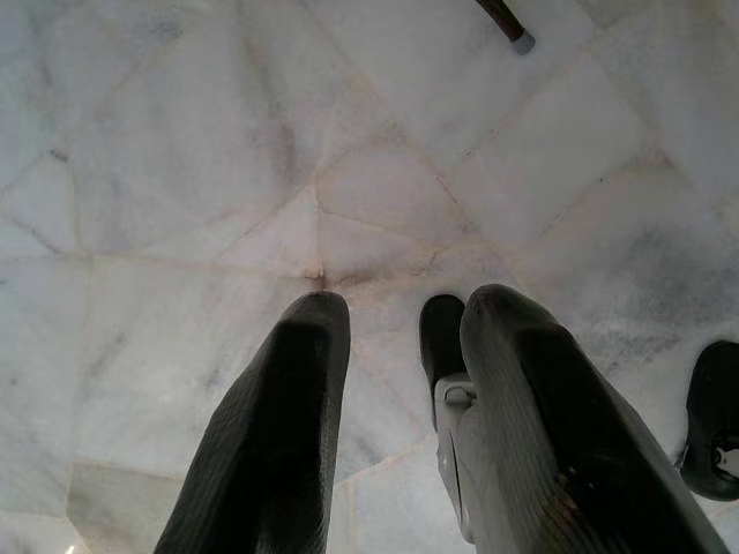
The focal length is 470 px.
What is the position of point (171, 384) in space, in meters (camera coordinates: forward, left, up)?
(0.709, 0.299, -0.166)

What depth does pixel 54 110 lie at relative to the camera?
29.43 inches

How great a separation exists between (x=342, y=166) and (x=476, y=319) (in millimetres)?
612

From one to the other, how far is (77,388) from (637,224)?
2.840 feet

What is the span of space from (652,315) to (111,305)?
0.791 m

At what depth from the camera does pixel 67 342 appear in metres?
0.735

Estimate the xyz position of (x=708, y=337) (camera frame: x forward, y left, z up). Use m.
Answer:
(0.619, -0.456, -0.083)

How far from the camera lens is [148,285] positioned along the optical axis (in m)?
0.716

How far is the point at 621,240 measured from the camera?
0.634 m

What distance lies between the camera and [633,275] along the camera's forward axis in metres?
0.632

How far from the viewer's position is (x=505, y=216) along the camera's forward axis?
65.1cm

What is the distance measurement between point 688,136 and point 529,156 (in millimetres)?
213

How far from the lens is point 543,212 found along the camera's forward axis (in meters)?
0.645

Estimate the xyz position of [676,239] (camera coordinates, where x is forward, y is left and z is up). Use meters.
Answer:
(0.627, -0.417, 0.049)

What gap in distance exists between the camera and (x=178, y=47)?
2.362 feet

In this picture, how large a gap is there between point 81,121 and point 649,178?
853 millimetres

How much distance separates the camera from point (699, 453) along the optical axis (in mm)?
598

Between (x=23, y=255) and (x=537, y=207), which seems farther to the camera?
(x=23, y=255)

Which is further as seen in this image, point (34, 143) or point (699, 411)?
point (34, 143)

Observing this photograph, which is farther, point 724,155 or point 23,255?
point 23,255

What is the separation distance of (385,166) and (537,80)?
0.801ft
